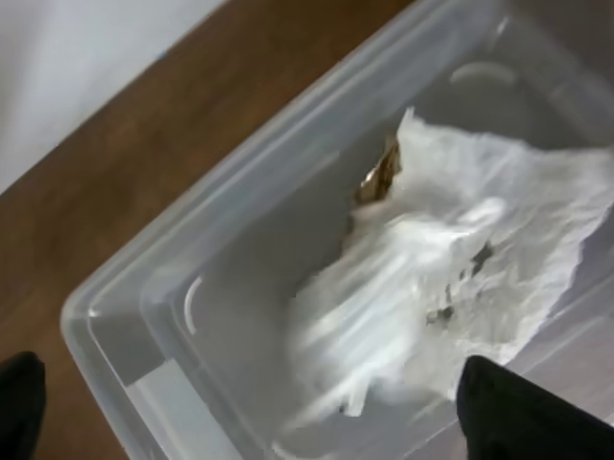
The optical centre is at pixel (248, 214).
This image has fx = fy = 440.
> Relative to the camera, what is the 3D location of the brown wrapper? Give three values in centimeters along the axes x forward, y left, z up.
28.6, -8.4, 2.5
